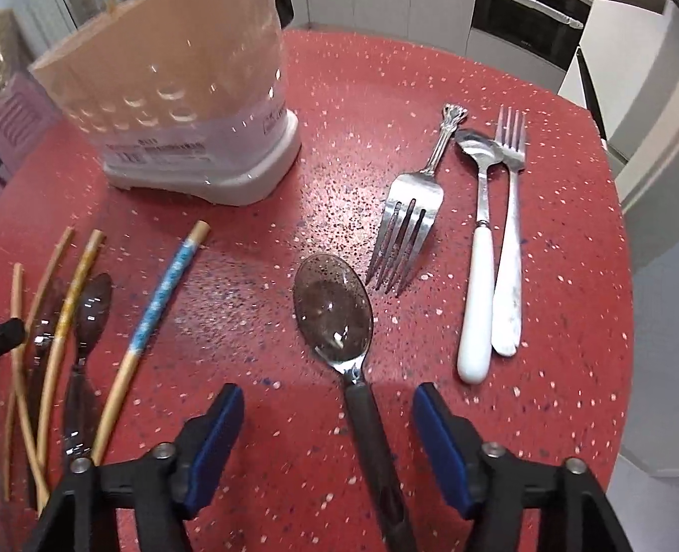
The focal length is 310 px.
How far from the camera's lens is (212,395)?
0.416ft

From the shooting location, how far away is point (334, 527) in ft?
0.326

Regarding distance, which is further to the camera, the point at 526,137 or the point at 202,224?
the point at 526,137

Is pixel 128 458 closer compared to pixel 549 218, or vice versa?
pixel 128 458

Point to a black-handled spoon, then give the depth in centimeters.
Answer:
(360, 394), 12.0 centimeters

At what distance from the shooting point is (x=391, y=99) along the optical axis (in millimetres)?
226

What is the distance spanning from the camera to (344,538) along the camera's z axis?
0.097 m

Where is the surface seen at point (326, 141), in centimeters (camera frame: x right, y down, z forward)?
(-0.8, -9.3, 19.9)

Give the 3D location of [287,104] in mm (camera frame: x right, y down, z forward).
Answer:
(-41, -144, 226)

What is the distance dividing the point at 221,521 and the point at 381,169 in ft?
0.696

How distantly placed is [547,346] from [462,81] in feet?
0.866

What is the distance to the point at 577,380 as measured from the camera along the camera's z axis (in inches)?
4.78

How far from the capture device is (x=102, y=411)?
119mm

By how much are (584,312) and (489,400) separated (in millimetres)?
85

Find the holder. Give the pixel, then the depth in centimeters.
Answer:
[185,104], 11.0 centimeters

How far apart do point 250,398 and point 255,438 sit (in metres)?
0.018

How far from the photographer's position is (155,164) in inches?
6.10

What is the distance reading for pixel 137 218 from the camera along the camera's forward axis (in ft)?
0.584

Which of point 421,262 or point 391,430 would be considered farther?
point 421,262
